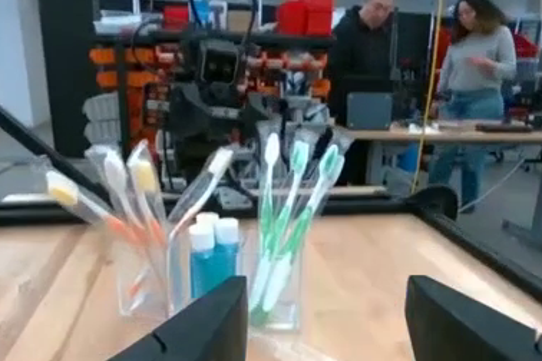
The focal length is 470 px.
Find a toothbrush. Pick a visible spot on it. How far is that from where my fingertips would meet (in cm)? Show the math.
Where the fingertips would meet: pixel (326, 294), depth ≈ 10.9 cm
Toothbrush: pixel (331, 162), depth ≈ 50.7 cm
Forward = object depth − fingertip depth = 50.7 − 10.9 = 39.8 cm
Right of the fingertips ≈ 4.4 cm
Down from the fingertips ≈ -7.6 cm
Distance = √(forward² + right² + down²) = √(39.8² + 4.4² + (-7.6)²) = 40.8 cm
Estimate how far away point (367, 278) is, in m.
0.55
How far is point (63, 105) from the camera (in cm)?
360.6
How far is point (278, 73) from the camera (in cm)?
221.2
